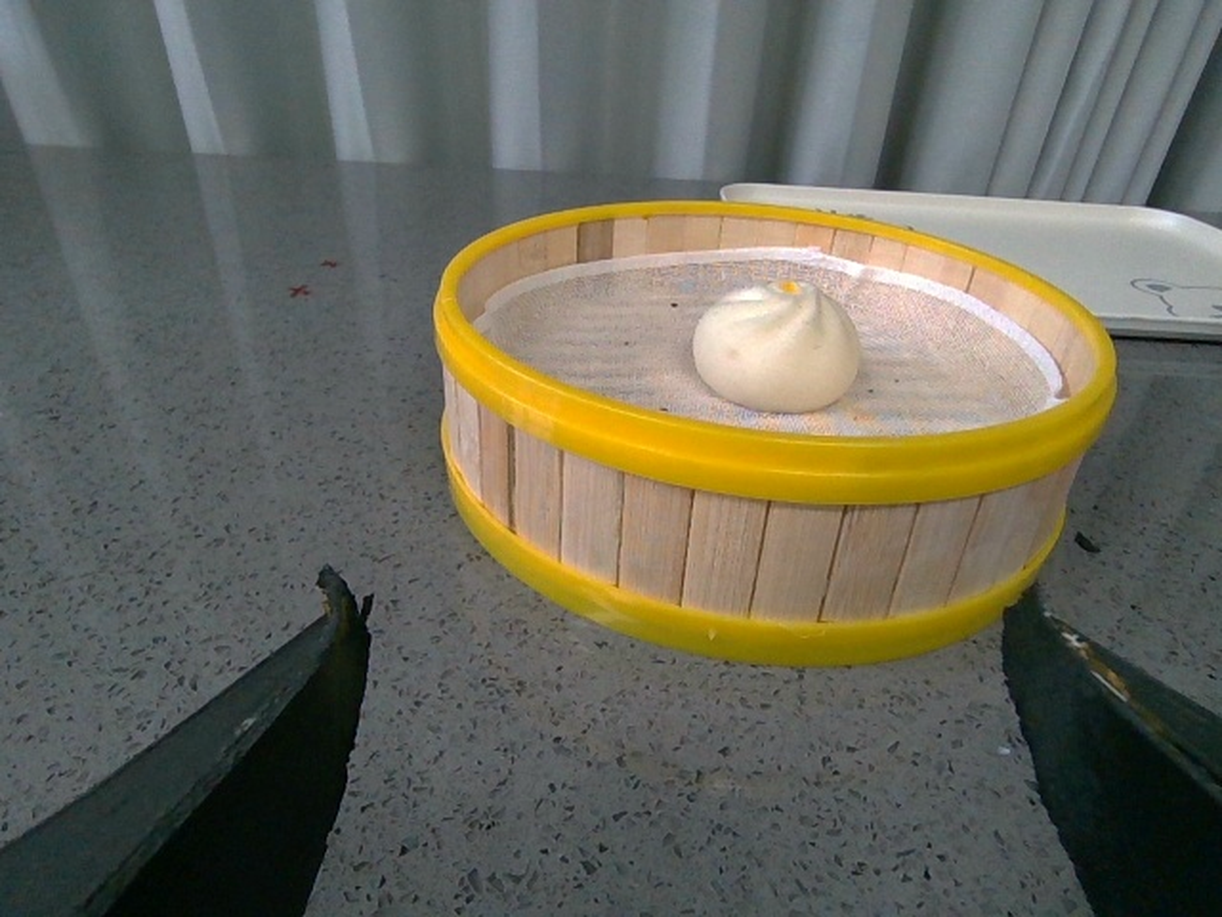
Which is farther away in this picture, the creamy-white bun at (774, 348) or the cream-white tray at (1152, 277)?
the cream-white tray
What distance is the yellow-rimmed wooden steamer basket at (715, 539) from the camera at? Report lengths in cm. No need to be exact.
around 18 cm
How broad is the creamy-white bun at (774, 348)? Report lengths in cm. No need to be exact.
around 6 cm
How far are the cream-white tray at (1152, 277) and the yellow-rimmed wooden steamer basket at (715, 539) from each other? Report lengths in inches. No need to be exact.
around 20 in
